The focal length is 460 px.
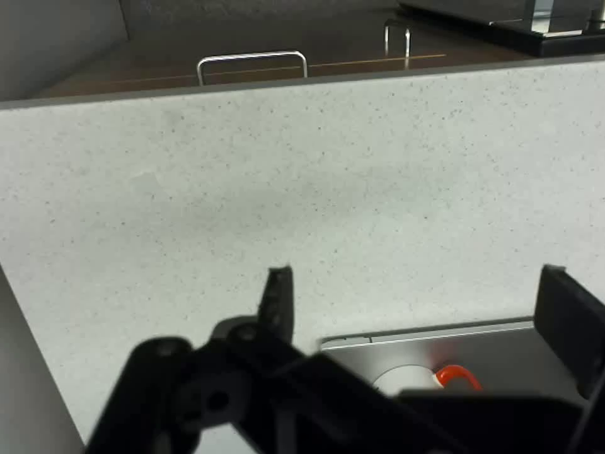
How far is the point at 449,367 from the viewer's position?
1.552 ft

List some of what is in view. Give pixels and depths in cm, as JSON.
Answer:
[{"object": "off-white table", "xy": [360, 189], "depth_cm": 40.0}]

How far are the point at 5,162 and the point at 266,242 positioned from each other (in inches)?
8.27

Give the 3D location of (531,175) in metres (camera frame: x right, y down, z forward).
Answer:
(0.206, -0.046, 0.406)

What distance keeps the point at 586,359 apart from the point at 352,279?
32.2 cm

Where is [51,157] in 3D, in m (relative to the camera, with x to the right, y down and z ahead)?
(-0.191, -0.053, 0.363)

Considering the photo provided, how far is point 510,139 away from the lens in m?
0.388

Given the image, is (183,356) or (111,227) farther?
(111,227)

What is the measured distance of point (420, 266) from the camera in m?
0.446

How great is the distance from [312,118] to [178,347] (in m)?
0.281

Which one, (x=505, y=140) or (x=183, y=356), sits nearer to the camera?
(x=183, y=356)

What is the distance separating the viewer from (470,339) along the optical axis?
1.560ft

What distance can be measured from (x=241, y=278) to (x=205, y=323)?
0.209 ft

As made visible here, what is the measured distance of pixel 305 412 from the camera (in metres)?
0.087

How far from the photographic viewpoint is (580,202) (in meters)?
0.426

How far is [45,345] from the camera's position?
45.6cm

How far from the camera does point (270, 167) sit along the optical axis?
383 millimetres

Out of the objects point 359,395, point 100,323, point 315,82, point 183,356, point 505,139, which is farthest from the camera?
point 100,323
